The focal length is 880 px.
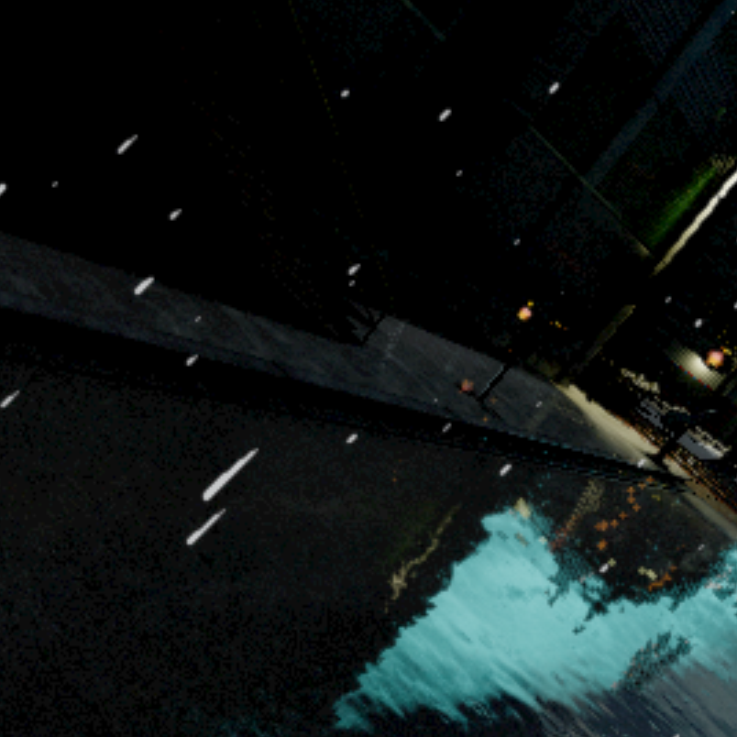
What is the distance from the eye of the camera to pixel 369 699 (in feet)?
21.1

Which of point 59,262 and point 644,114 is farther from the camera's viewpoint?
point 644,114

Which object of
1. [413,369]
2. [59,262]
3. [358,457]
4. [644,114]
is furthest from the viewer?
[644,114]

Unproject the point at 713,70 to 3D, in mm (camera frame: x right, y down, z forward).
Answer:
(8487, -7602, 23453)

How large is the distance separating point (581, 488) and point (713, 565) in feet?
13.8

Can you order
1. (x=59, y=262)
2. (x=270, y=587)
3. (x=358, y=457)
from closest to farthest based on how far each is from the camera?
1. (x=270, y=587)
2. (x=59, y=262)
3. (x=358, y=457)

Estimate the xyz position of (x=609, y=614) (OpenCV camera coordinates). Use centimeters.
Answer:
(294, 310, 1217)

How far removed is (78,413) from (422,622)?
3.53m

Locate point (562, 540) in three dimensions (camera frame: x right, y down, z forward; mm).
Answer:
(2730, 2497, 13897)

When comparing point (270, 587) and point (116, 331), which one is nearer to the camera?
point (270, 587)

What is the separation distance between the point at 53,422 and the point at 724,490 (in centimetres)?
2944

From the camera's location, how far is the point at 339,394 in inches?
463

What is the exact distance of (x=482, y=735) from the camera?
712 centimetres

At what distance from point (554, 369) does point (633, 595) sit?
16056 mm

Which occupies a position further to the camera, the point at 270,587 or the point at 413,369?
the point at 413,369

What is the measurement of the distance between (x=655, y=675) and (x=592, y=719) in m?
2.76

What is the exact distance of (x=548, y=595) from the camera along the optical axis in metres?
11.2

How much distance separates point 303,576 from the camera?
730 centimetres

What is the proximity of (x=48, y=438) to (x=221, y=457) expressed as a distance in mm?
2094

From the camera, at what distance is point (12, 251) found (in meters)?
8.18

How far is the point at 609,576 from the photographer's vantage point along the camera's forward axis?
13899 mm

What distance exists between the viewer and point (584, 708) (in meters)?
8.96

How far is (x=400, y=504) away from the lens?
1038 centimetres
